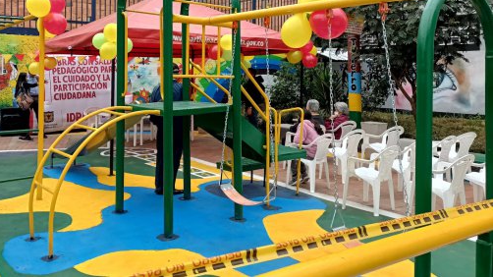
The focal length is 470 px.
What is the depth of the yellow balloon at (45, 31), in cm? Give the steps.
Edges: (37, 19), (52, 38)
Actual size ≈ 31.7 cm
Size in pixels = √((52 - 37)² + (38 - 19)²) = 24 px
Distance = focal length · actual size / size in pixels = 470 · 31.7 / 24 = 620.8 cm
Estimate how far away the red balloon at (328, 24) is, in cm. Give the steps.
Edges: (310, 23), (348, 23)
Actual size ≈ 36.1 cm
Size in pixels = 348 - 310 = 38 px
Distance = focal length · actual size / size in pixels = 470 · 36.1 / 38 = 446.5 cm
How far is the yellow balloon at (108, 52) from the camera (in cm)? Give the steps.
Edges: (107, 41), (107, 60)
Actual size ≈ 28.7 cm
Size in pixels = 60 - 41 = 19 px
Distance = focal length · actual size / size in pixels = 470 · 28.7 / 19 = 709.9 cm
